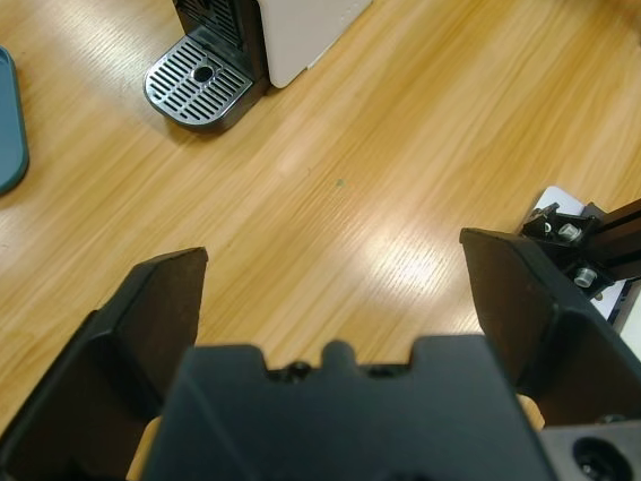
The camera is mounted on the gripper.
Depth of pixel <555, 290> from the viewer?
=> About 75 millimetres
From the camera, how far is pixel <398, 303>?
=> About 300 millimetres
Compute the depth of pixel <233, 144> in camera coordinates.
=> About 340 millimetres
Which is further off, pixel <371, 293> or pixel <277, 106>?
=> Pixel <277, 106>
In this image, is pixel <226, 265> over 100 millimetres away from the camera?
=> Yes
